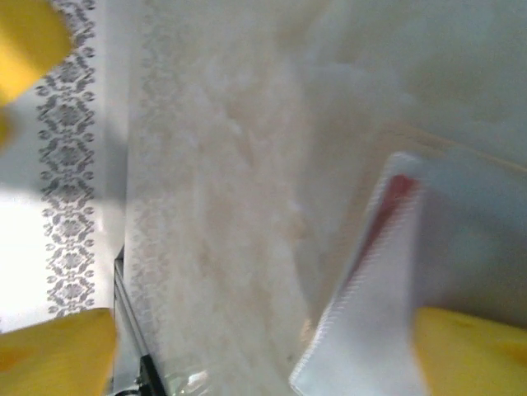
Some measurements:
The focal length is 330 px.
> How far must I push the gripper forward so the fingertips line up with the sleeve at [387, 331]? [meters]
0.016
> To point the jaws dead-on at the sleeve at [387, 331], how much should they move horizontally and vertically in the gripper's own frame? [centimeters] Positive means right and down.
(4.5, 2.1)
